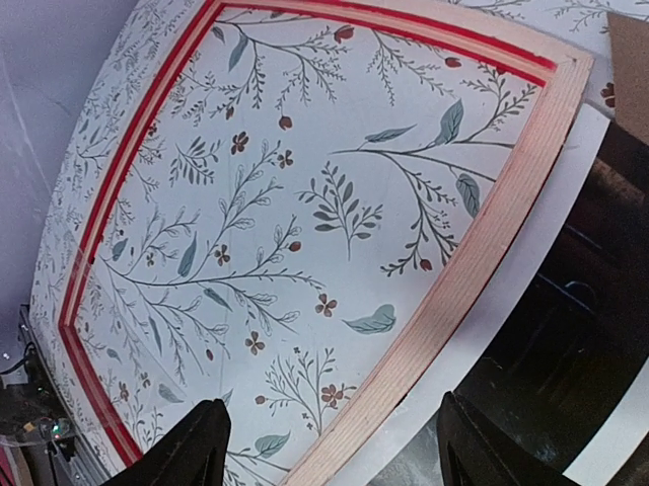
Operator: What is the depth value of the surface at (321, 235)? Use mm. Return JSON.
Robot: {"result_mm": 190}
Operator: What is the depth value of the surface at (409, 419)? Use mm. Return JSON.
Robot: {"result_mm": 153}
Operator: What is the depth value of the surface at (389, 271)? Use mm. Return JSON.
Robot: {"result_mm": 170}
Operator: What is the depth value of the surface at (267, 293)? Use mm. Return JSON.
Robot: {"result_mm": 202}
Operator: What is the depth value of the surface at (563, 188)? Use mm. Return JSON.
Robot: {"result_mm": 130}
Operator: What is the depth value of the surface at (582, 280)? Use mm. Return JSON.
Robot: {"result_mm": 121}
